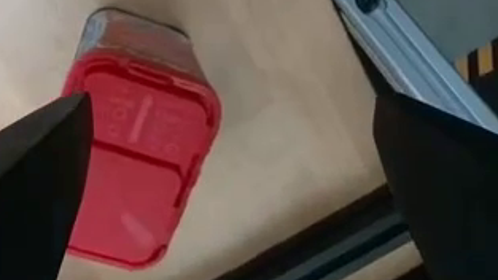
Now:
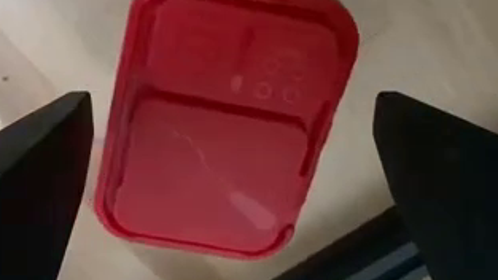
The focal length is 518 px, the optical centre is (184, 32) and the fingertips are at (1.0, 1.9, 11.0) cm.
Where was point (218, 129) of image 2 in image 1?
[119, 168]
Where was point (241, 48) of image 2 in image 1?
[139, 112]
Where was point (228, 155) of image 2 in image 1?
[124, 187]
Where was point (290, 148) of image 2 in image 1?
[168, 186]
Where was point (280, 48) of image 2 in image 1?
[167, 115]
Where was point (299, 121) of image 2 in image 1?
[177, 167]
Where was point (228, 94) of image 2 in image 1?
[129, 144]
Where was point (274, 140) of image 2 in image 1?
[158, 180]
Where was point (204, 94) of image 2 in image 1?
[113, 142]
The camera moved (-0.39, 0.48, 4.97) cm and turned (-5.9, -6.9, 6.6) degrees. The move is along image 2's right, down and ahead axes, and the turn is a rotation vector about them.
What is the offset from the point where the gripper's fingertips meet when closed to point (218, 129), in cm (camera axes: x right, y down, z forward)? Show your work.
In image 1: (119, 168)
Lens distortion: small
Without the rotation = (119, 168) rotated by (5.9, 6.9, -6.6) degrees = (195, 115)
Shift in x = 195 - 218 = -23 px
Pixels from centre = 195 - 184 = 11 px
Depth = (focal length * move right - pixels from centre * move ahead) / shift = (518 * (-0.39) - 11 * 4.97) / (-23) = (-202.02 - 54.67) / (-23) = -256.69 / (-23) = 11.2 cm
Right of the camera = (x - centre x) * depth / focal length = (218 - 184) * 11.2 / 518 = 0.7 cm
Down from the camera = (y - centre y) * depth / focal length = (129 - 32) * 11.2 / 518 = 2.1 cm
From the fingertips = (right, down, depth) - fingertips = (0.7, 2.1, 11.2) - (1.0, 1.9, 11.0) = (-0.3, 0.2, 0.2) cm
Would the fingertips close on that exact spot? yes
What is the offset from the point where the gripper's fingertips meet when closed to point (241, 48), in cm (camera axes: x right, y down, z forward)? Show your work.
In image 1: (139, 112)
Lens distortion: small
Without the rotation = (139, 112) rotated by (5.9, 6.9, -6.6) degrees = (208, 59)
Shift in x = 208 - 241 = -33 px
Pixels from centre = 208 - 184 = 24 px
Depth = (focal length * move right - pixels from centre * move ahead) / shift = (518 * (-0.39) - 24 * 4.97) / (-33) = (-202.02 - 119.28) / (-33) = -321.3 / (-33) = 9.7 cm
Right of the camera = (x - centre x) * depth / focal length = (241 - 184) * 9.7 / 518 = 1.1 cm
Down from the camera = (y - centre y) * depth / focal length = (48 - 32) * 9.7 / 518 = 0.3 cm
From the fingertips = (right, down, depth) - fingertips = (1.1, 0.3, 9.7) - (1.0, 1.9, 11.0) = (0.1, -1.6, -1.3) cm
Would the fingertips close on that exact spot? no
